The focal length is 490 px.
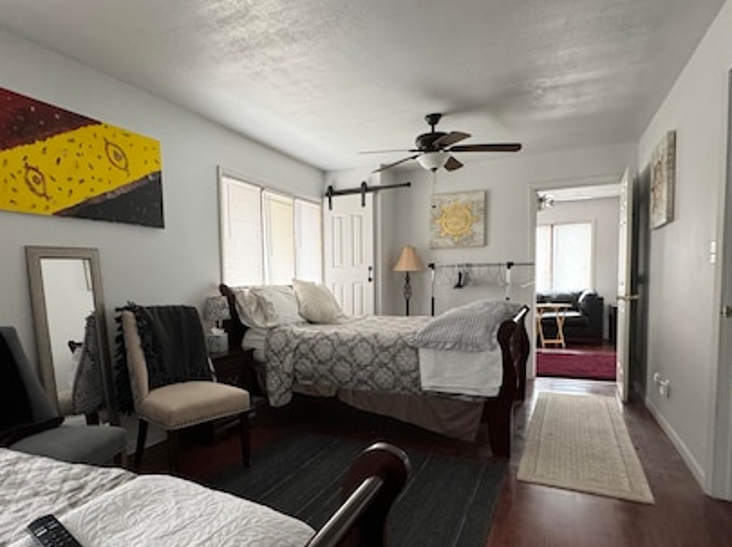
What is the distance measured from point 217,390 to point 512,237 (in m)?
3.79

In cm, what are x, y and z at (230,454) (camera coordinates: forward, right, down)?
(297, -88, 116)

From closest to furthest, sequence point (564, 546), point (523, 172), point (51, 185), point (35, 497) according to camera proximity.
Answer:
point (35, 497) < point (564, 546) < point (51, 185) < point (523, 172)

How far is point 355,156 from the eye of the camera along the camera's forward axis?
5054 mm

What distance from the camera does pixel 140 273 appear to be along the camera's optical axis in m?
3.05

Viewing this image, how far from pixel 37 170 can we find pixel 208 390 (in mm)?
1476

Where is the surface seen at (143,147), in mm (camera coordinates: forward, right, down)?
(3089, -1446, -807)

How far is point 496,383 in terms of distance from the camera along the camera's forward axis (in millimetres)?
2955

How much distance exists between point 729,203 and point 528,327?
2869 mm

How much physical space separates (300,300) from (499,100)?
2125mm

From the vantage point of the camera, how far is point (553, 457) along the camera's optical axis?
3.04 metres

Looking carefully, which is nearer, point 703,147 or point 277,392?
point 703,147

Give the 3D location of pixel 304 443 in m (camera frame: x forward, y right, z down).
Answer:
(3.21, -0.43, 1.16)

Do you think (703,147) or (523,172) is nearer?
(703,147)

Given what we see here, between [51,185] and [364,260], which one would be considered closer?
[51,185]

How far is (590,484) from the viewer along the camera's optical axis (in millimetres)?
2654

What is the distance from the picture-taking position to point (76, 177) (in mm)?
2625

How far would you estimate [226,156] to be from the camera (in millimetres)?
3947

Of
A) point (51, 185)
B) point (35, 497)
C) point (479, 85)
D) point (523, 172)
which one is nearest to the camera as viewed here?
point (35, 497)

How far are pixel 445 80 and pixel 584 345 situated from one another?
534 centimetres

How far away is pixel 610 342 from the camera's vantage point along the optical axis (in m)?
7.58

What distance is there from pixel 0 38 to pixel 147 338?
1660 millimetres

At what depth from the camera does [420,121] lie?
13.4ft
